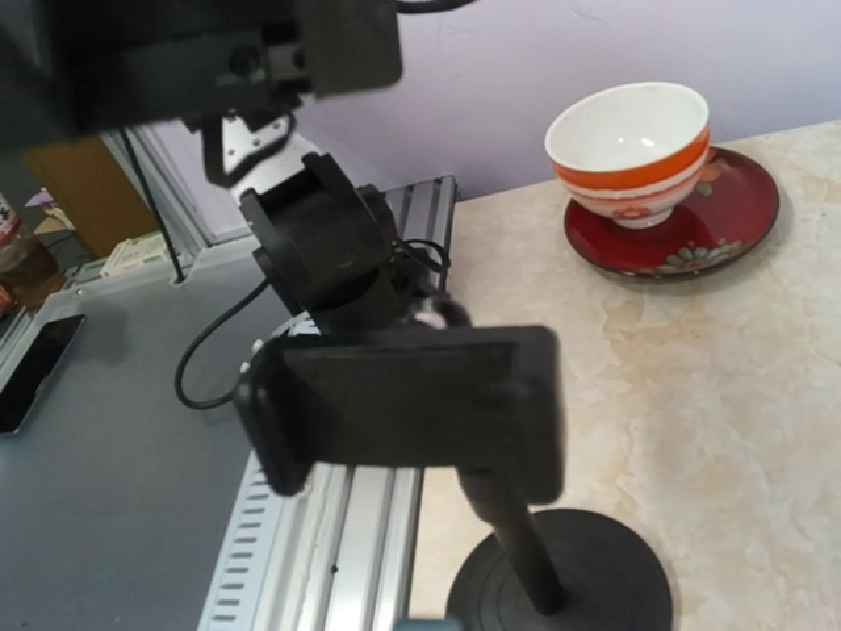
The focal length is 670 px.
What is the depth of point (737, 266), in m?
0.431
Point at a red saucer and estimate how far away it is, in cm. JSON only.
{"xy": [728, 216], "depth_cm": 45.8}
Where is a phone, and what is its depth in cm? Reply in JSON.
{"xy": [54, 338], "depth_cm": 69.2}
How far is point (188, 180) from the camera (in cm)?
68.3
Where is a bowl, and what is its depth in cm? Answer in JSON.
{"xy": [628, 147], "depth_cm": 48.7}
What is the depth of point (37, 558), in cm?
46.4
